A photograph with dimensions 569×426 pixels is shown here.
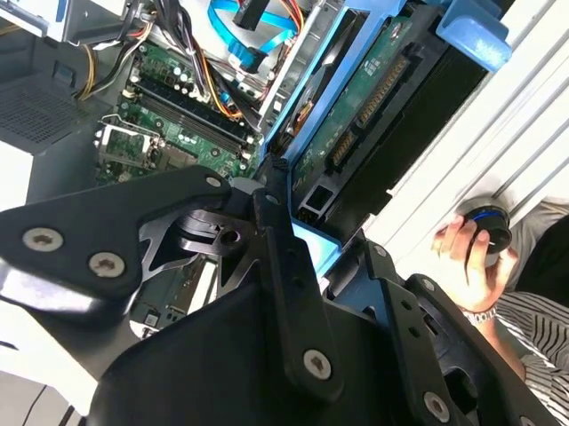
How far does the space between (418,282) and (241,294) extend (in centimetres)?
6.6

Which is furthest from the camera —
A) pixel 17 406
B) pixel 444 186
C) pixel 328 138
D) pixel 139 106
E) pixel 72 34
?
pixel 17 406

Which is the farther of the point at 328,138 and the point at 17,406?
the point at 17,406

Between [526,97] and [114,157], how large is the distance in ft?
1.63

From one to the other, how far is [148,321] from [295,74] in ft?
1.06

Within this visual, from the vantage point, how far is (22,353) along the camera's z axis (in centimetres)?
6.7

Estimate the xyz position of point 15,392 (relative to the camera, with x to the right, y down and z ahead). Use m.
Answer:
(-0.930, 0.632, 1.215)

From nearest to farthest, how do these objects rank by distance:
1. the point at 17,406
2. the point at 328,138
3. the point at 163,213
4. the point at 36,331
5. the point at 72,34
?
1. the point at 36,331
2. the point at 163,213
3. the point at 328,138
4. the point at 72,34
5. the point at 17,406

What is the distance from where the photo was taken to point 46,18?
0.784 feet

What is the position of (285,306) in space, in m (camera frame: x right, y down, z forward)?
(0.001, 0.020, 0.073)

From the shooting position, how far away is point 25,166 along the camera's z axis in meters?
0.31

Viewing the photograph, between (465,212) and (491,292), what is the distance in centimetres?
12.0

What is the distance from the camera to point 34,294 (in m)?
0.06

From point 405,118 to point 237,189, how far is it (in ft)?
0.20

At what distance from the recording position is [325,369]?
6.4 centimetres

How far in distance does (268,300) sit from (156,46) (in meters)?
0.39

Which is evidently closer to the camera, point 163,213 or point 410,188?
point 163,213

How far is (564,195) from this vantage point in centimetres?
71.4

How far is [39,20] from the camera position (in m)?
0.24

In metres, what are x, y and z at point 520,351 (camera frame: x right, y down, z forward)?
(0.509, 0.300, 0.746)

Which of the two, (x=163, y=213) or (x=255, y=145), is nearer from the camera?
(x=163, y=213)

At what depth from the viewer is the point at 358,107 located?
0.387ft

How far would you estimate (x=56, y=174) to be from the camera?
361 mm
